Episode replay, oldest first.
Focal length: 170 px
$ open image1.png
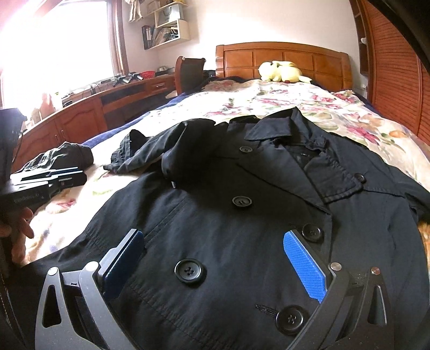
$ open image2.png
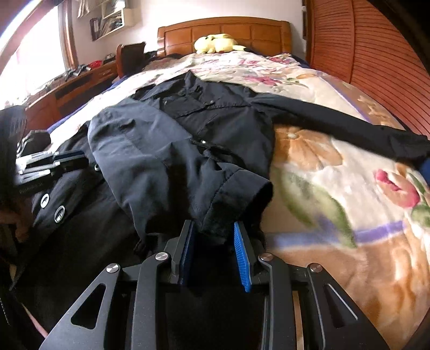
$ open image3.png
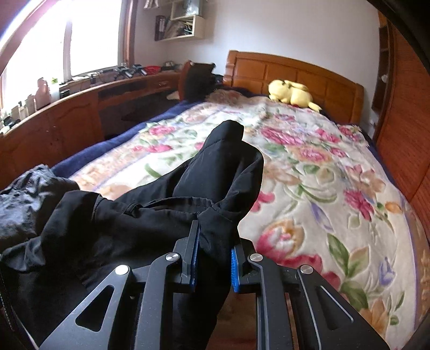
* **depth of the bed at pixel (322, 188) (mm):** 309
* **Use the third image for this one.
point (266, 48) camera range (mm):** 1160
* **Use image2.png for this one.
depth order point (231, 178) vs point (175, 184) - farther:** point (175, 184)
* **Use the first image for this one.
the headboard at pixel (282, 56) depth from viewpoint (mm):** 1146
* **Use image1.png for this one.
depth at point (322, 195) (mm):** 218
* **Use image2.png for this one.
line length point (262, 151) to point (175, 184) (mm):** 111
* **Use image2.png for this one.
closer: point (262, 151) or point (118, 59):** point (262, 151)
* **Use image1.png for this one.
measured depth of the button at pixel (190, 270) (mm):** 147
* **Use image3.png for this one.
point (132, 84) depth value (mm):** 1036
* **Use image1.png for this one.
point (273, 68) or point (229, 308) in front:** point (229, 308)
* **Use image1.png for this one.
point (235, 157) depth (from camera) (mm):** 306
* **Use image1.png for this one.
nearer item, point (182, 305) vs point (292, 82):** point (182, 305)
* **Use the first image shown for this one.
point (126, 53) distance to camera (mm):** 1212
